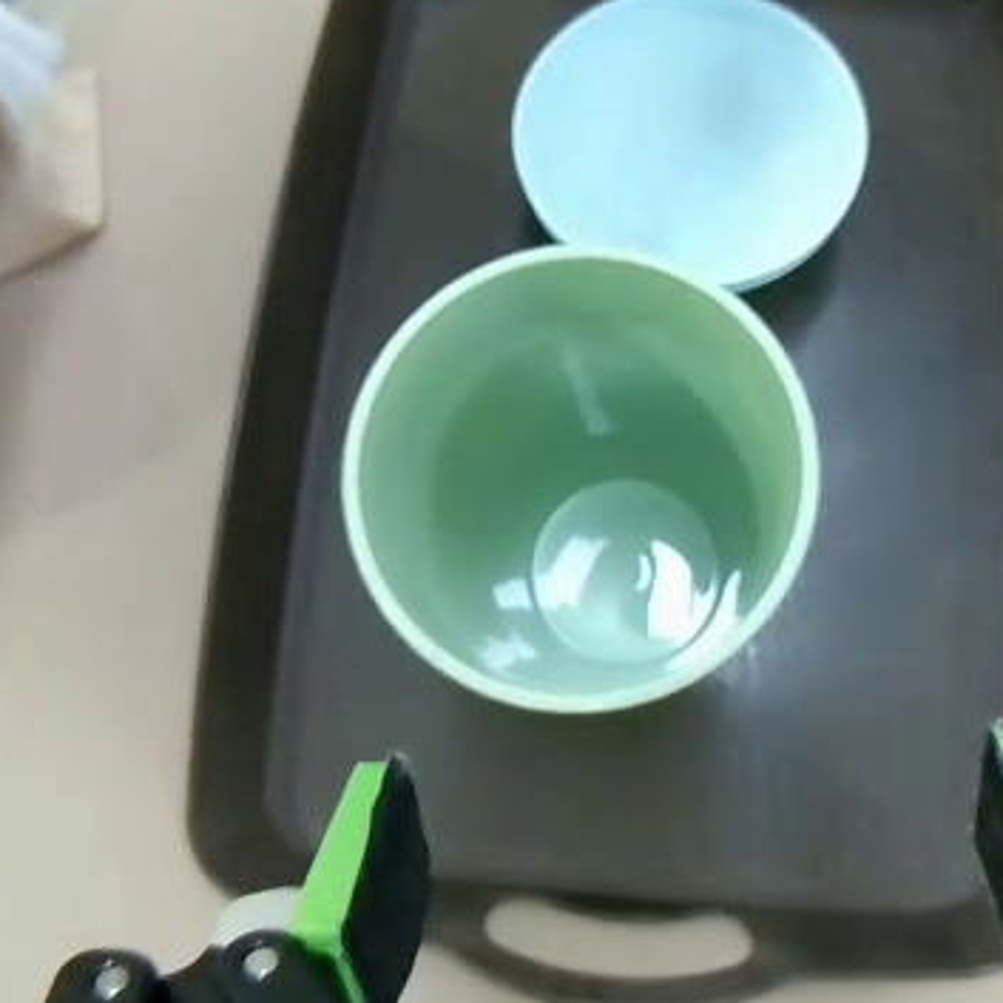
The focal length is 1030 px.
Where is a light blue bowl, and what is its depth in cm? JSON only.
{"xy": [691, 134], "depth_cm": 32.3}
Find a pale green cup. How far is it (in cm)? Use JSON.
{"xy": [583, 456], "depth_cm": 31.1}
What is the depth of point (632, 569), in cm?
34.1
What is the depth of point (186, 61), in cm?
41.2
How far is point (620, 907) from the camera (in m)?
0.314
